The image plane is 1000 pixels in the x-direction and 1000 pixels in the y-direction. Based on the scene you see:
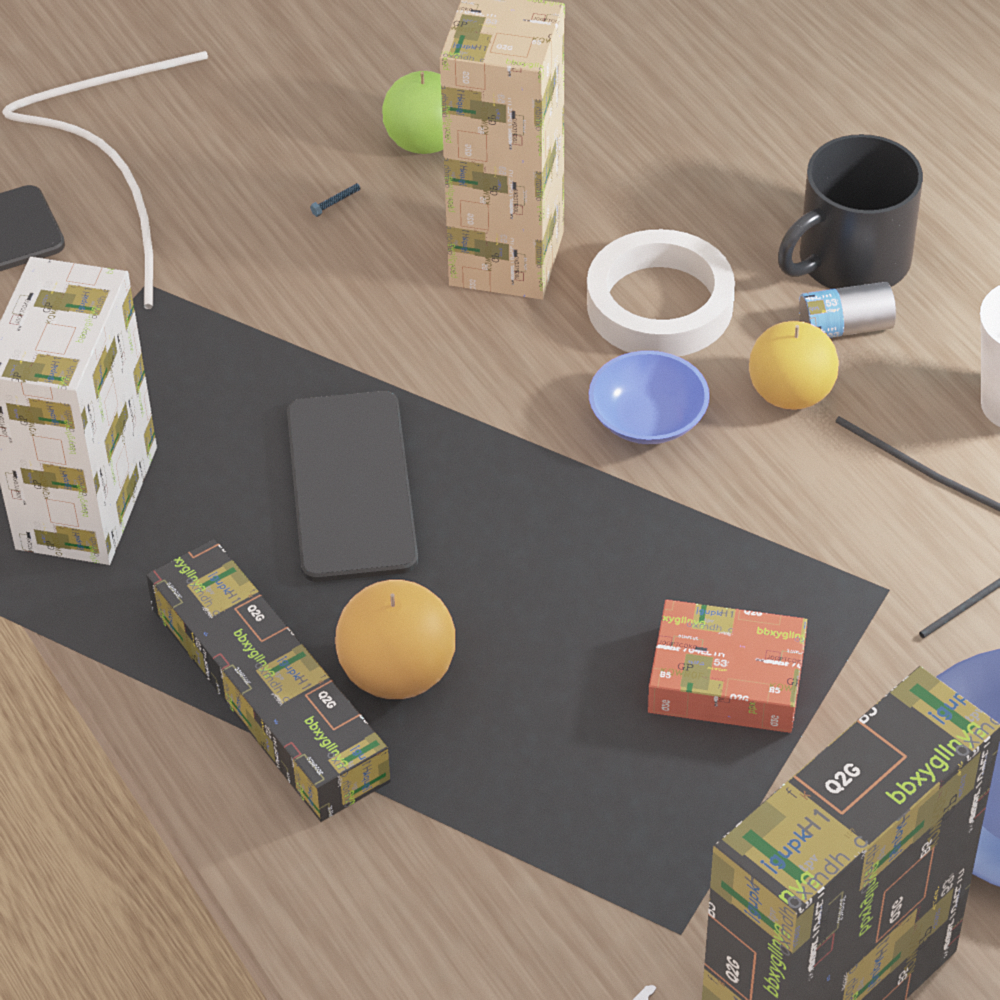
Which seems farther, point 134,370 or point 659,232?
point 659,232

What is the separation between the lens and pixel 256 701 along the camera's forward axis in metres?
1.721

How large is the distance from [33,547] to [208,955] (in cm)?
97.4

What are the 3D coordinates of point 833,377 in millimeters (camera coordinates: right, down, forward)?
(225, -83, 1897)

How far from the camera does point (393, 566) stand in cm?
182.7

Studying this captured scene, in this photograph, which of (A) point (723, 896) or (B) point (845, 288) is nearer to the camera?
(A) point (723, 896)

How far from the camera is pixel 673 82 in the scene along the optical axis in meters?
2.141

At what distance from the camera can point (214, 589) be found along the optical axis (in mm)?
1778

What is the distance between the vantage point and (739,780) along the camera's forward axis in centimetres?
172.4

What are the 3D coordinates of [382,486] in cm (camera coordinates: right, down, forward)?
(-7.8, -0.9, 187.1)

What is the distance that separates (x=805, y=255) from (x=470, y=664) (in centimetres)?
42.3

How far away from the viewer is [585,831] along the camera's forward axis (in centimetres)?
170.1

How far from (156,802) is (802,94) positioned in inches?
30.55

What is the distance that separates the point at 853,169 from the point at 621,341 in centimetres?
21.5

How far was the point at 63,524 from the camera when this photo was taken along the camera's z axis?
1819 mm

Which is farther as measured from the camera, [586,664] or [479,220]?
[479,220]

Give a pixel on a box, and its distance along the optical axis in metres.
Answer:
(269, 680), 1.731 metres

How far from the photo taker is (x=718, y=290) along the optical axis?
1.963 metres
